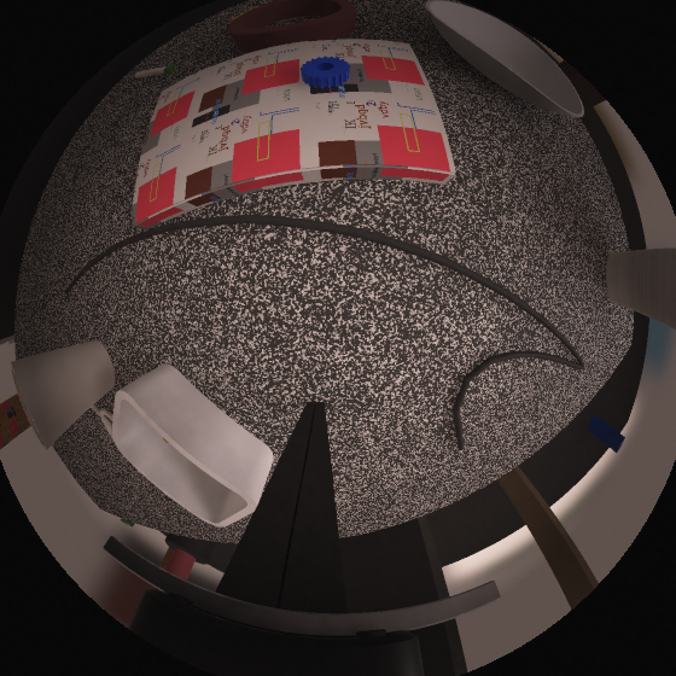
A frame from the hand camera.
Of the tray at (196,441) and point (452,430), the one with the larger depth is point (452,430).
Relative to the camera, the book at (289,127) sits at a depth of 0.070 m.
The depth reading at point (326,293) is 0.105 m.
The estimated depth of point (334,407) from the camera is 0.120 m.
